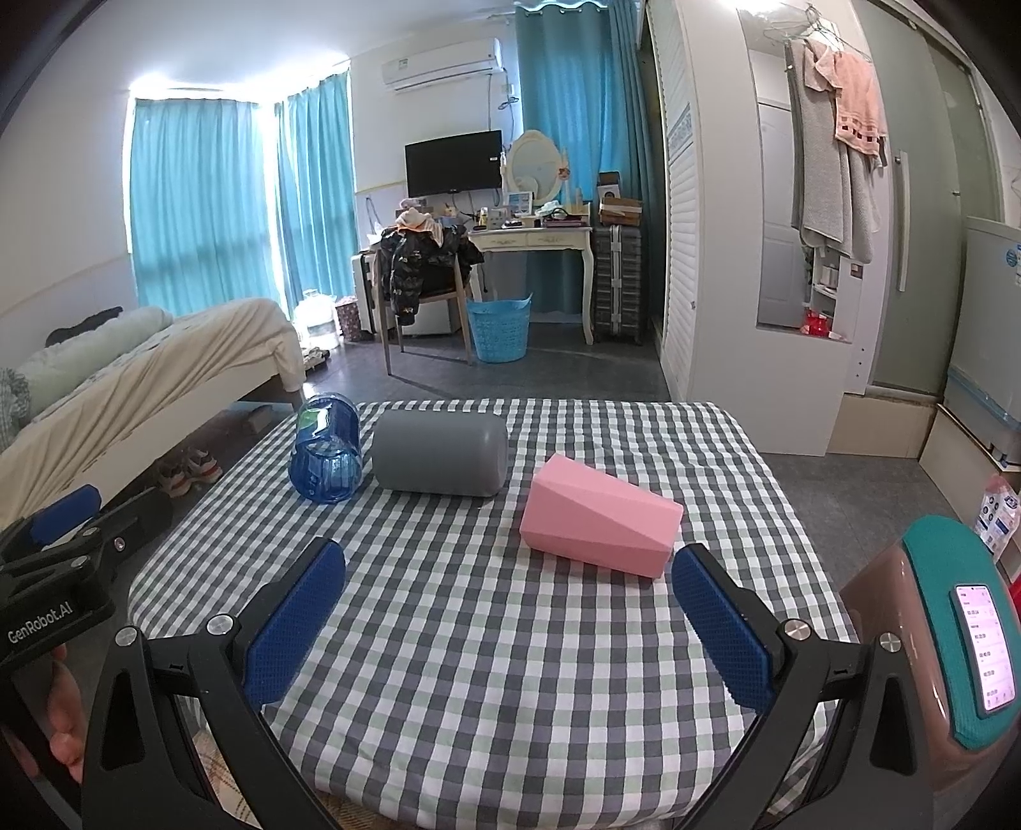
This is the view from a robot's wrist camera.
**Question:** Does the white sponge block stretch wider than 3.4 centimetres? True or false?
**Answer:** I don't see the white sponge block anywhere in the frame.

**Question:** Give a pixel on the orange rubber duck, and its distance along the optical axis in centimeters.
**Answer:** No orange rubber duck in view, so I can't say.

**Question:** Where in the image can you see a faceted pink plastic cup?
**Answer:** 600,523

